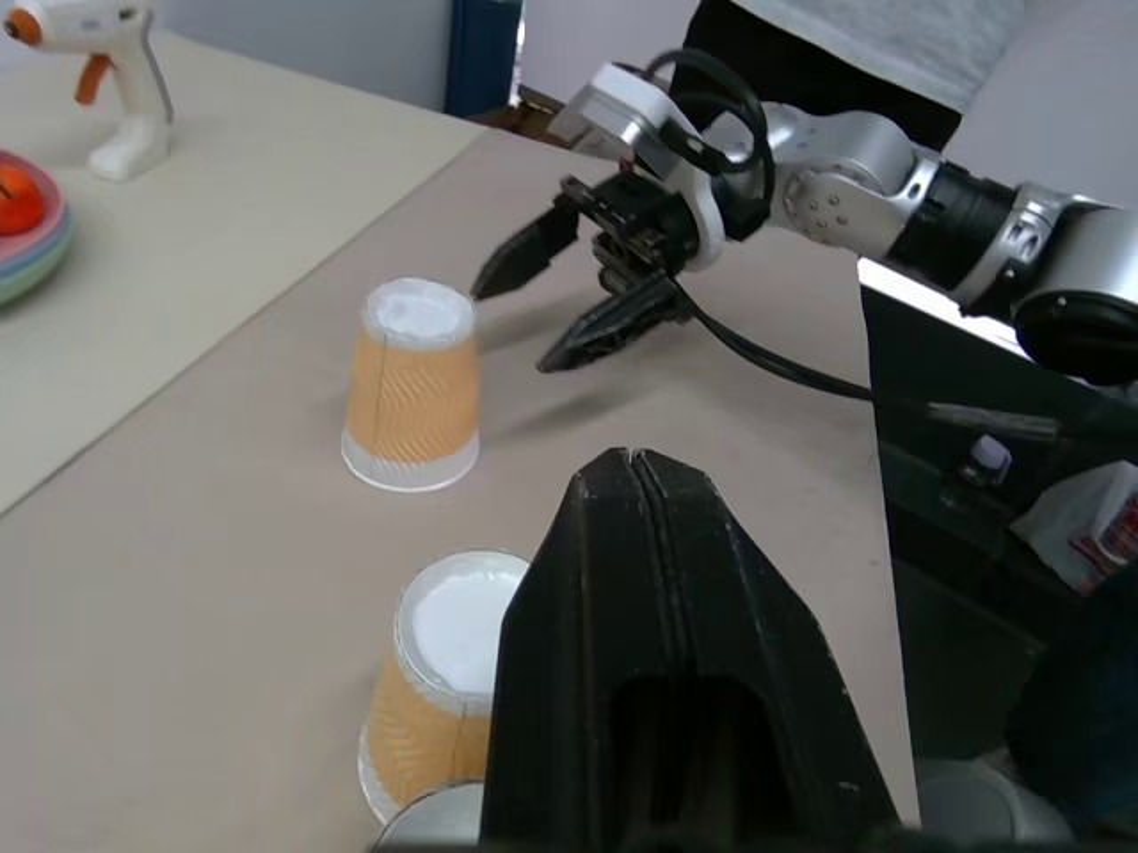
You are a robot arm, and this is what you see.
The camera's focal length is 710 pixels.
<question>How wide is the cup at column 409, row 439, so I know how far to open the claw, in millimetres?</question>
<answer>Edge to edge, the cup at column 409, row 439 spans 58 mm.</answer>
